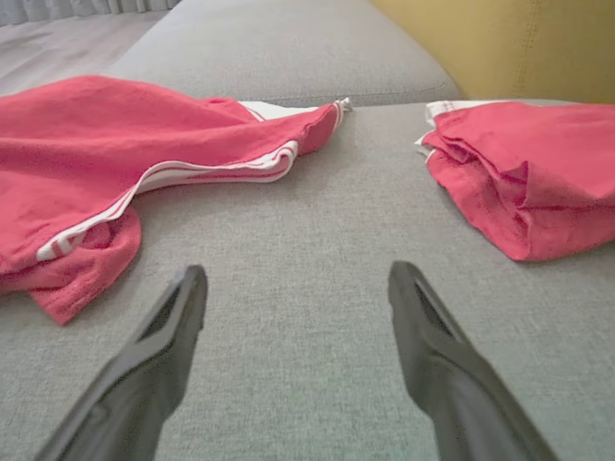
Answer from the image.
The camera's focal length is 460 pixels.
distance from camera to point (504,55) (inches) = 23.0
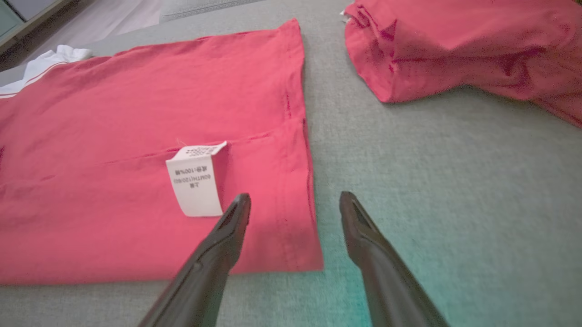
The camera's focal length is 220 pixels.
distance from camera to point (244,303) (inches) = 4.5
